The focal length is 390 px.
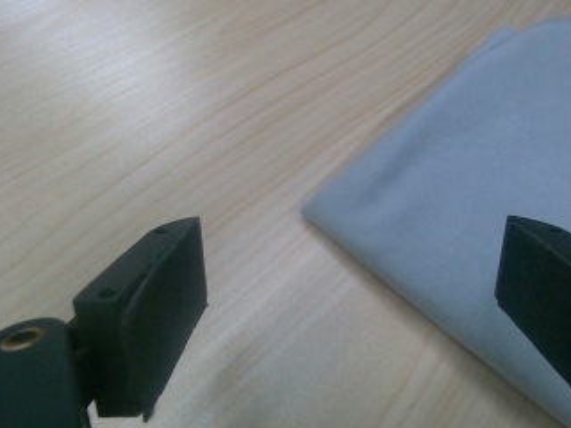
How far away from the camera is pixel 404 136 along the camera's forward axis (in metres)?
0.180

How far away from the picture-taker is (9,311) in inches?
5.67

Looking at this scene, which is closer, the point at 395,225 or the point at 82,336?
the point at 82,336

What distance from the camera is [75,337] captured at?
6.6cm

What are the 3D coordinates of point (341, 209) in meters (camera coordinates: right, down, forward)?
(0.024, -0.002, 0.161)

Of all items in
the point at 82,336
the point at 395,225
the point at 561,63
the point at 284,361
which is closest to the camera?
the point at 82,336

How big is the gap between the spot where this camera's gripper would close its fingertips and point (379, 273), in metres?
0.040

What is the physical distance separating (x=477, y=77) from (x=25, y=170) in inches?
8.66

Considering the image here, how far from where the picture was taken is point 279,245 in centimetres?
15.4

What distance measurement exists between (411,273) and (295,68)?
130 millimetres

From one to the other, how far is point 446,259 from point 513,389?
0.050 metres

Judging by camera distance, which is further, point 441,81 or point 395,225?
point 441,81

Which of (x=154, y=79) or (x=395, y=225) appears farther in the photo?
(x=154, y=79)

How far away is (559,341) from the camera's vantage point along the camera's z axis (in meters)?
0.073

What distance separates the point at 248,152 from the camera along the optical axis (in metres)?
0.182

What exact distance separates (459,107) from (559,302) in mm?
138

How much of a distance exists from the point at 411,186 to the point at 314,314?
0.071m

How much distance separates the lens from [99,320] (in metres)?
0.064

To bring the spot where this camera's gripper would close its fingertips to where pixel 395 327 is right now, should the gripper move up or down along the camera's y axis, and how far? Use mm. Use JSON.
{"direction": "down", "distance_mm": 33}

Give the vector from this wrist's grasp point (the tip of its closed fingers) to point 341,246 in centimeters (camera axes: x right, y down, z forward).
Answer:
(0.4, 0.6, 4.0)

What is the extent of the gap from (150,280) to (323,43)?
195 mm

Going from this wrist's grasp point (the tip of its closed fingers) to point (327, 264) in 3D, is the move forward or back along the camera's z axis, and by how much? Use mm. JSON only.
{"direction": "forward", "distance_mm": 36}

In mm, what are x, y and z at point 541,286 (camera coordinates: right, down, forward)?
(54, 15, 78)

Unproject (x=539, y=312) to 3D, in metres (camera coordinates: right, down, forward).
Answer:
(0.054, 0.021, 0.079)

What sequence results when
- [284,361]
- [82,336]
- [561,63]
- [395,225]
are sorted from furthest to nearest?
[561,63] > [395,225] > [284,361] > [82,336]

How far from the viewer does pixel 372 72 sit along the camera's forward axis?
21.2 cm

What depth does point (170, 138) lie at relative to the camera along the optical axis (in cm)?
18.6
